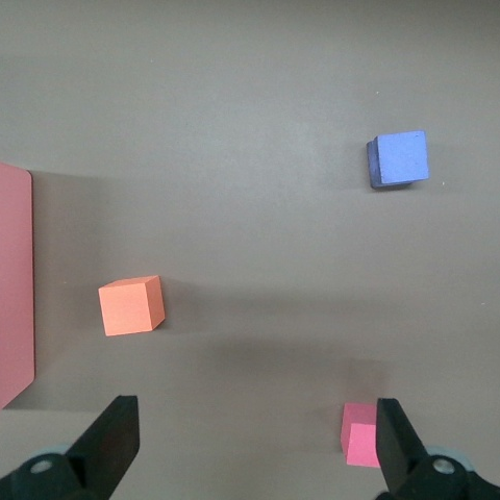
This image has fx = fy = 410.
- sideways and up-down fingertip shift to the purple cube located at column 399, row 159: Right by 15cm, up by 15cm.
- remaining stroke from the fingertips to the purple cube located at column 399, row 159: 33cm.
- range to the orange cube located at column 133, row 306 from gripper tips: 38cm.
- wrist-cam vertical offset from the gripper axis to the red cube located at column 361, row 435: Down by 20cm.
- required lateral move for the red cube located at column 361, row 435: Right.
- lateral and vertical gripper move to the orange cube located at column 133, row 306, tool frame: Left by 18cm, down by 3cm.
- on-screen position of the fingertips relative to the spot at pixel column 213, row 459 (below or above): Above.
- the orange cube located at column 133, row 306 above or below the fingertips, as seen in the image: Above.
